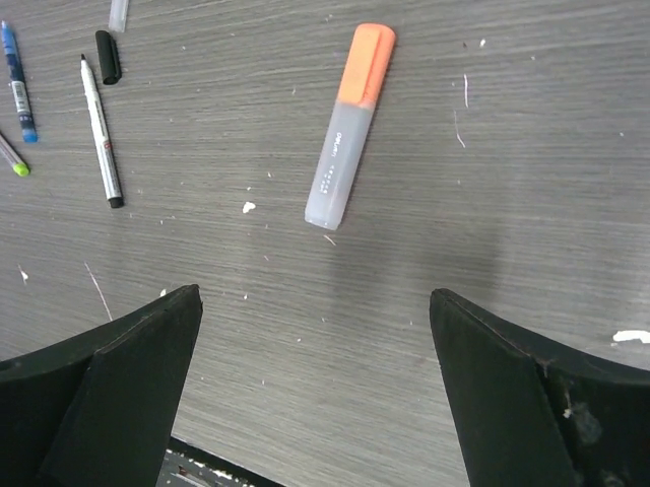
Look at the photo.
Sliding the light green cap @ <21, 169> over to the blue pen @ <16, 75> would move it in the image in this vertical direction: up.
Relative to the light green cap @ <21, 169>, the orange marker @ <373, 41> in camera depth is closer.
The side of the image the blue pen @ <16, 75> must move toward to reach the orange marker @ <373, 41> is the right.
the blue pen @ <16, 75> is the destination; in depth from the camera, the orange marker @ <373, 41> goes farther
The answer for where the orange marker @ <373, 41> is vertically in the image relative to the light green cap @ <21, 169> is up.
